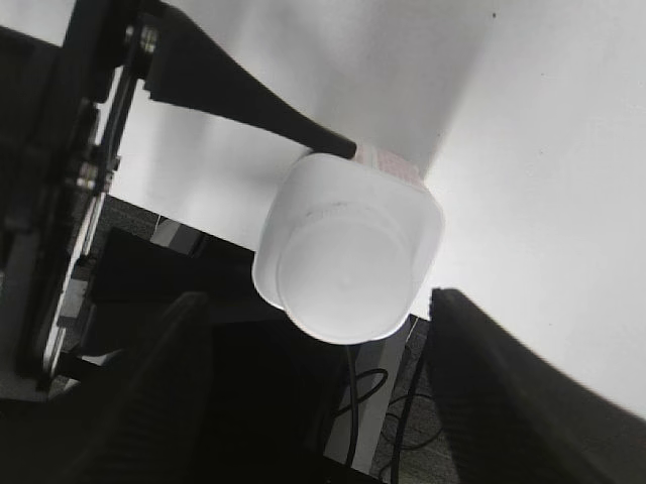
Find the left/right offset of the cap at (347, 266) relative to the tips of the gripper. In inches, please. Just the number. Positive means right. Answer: +0.3
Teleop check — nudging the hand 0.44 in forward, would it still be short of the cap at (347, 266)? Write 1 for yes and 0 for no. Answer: 1
